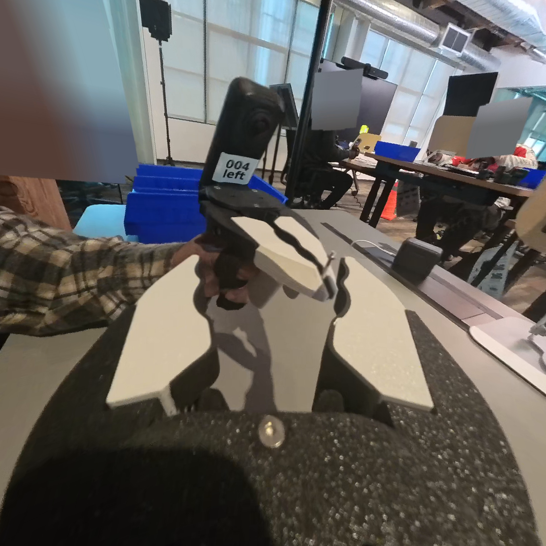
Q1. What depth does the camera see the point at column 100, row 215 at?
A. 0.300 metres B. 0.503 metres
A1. B

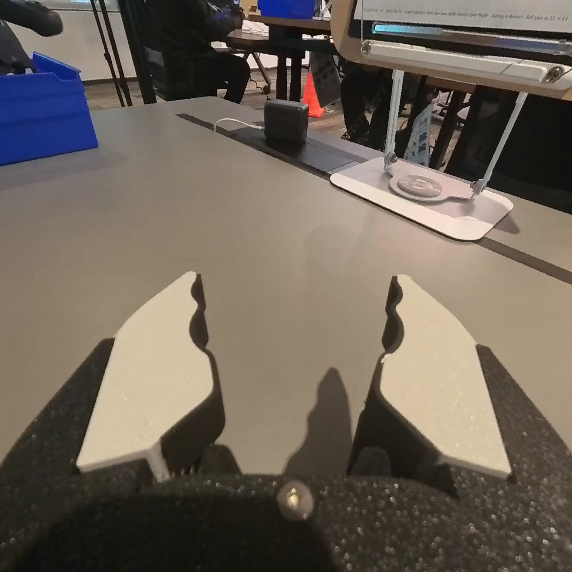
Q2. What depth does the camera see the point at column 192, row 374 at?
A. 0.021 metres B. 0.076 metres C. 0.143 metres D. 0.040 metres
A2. B

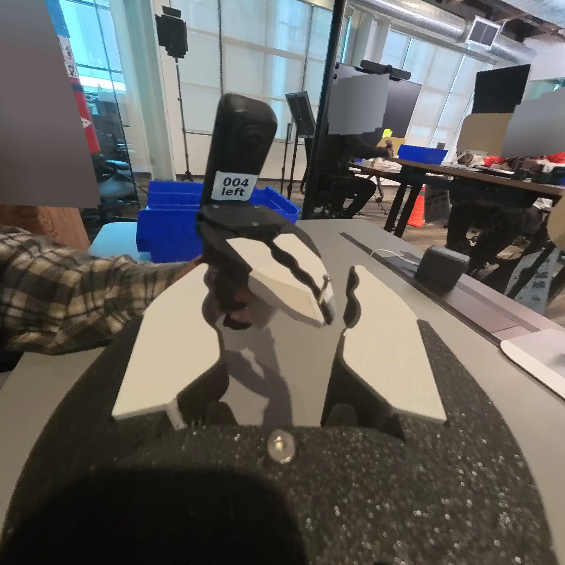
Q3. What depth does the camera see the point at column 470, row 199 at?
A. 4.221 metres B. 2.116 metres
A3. B

